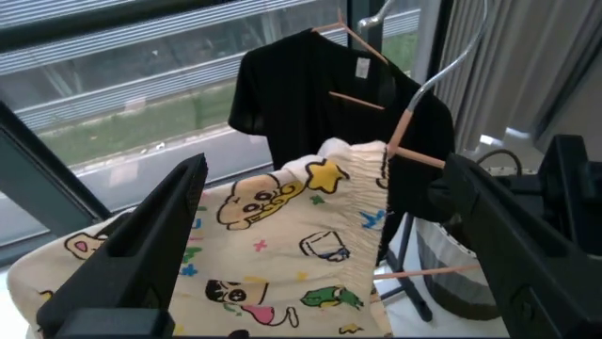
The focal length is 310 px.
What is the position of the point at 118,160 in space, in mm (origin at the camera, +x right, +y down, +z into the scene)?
(-913, -59, 1554)

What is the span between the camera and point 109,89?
1.307 m

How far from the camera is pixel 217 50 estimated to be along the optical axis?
132.6 cm

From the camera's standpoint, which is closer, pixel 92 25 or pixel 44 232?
pixel 92 25

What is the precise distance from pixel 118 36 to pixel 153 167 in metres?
0.684

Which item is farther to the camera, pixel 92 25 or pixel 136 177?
pixel 136 177

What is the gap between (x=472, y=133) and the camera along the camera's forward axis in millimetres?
1603

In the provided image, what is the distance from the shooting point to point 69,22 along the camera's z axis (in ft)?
3.647

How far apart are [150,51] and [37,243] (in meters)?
1.210

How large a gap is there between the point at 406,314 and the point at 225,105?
3.939ft

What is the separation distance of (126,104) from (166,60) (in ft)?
0.936

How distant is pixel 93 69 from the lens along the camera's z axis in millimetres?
1232

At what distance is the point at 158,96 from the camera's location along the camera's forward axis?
1.385 metres

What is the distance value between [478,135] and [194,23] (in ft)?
4.885

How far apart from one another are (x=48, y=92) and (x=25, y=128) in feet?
0.707

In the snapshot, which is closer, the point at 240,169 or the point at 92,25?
the point at 92,25

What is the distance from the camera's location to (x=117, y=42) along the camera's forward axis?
1196 millimetres

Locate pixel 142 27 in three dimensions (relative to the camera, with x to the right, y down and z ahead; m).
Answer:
(-0.608, -0.563, 1.186)

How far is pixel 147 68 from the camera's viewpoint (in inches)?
50.84

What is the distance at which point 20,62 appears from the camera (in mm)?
1152

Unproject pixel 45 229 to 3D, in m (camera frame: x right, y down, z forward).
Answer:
(-1.346, 0.304, 1.622)
